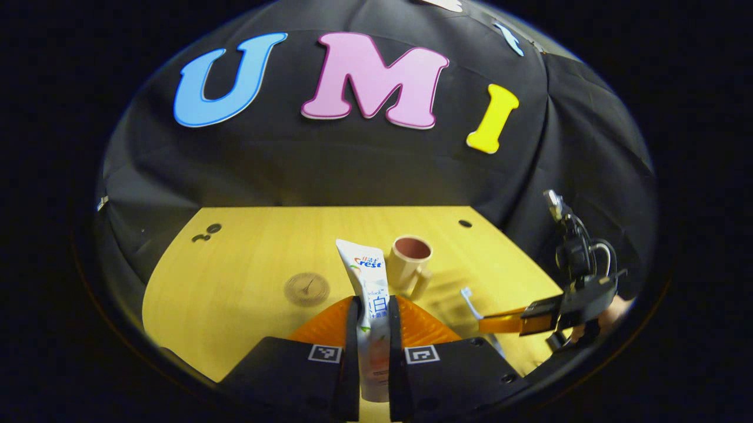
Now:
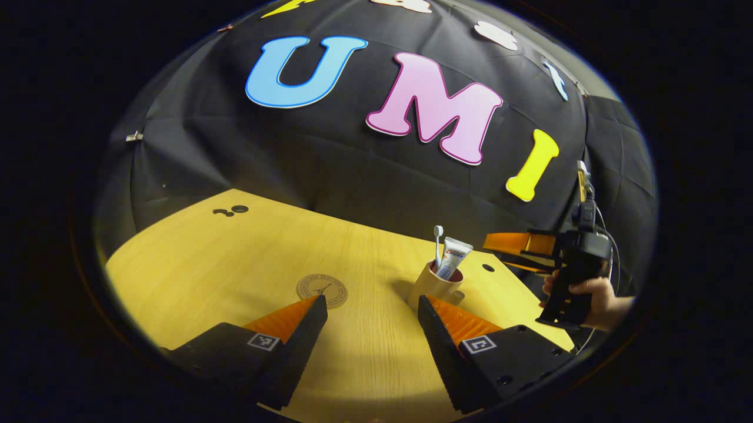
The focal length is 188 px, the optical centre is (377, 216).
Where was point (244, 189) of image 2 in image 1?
[212, 205]
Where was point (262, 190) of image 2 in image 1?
[228, 201]
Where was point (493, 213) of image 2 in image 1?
[459, 169]
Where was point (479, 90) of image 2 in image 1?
[420, 54]
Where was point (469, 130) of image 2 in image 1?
[416, 95]
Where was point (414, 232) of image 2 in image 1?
[383, 202]
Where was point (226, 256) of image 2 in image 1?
[220, 280]
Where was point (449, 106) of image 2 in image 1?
[388, 75]
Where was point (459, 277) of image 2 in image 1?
[427, 252]
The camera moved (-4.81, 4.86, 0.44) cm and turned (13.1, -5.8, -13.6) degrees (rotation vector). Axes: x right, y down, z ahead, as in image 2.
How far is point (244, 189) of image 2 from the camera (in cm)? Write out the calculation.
In image 1: (212, 205)
Lens distortion: too large to triangulate
Estimated depth ≈ 51.0 cm
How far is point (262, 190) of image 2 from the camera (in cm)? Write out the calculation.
In image 1: (228, 201)
Lens distortion: too large to triangulate
Estimated depth ≈ 51.5 cm
